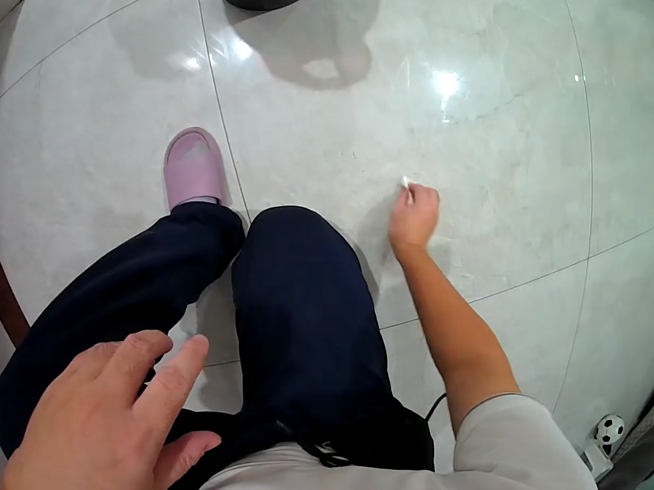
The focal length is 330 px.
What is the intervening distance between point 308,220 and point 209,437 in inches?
11.89

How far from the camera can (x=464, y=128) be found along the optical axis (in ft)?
1.802

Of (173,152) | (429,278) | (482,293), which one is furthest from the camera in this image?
(482,293)

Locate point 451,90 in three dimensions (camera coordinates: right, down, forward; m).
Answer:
(0.227, -0.286, 0.523)

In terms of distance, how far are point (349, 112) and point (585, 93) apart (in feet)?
1.889

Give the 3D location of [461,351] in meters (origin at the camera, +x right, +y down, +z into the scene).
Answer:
(0.163, 0.131, 0.361)

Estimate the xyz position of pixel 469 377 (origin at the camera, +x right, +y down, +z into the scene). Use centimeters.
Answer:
(16.6, 15.7, 33.6)

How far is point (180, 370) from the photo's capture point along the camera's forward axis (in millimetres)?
157

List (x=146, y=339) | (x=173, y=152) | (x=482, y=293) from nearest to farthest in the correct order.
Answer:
1. (x=146, y=339)
2. (x=173, y=152)
3. (x=482, y=293)

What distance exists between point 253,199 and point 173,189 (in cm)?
14.7

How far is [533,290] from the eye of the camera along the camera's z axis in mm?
690

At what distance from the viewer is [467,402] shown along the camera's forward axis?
1.070ft

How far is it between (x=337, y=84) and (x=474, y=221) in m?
0.380

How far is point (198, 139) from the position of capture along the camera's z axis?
507 millimetres

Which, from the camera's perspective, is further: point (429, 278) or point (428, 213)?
point (428, 213)

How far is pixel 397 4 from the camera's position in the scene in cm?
46.5

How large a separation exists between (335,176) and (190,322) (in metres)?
0.431

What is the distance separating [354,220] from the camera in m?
0.600

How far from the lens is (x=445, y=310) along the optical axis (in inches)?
16.10

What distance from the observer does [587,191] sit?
1.989 ft

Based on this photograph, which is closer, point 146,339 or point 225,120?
point 146,339

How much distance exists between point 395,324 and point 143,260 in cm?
50.7
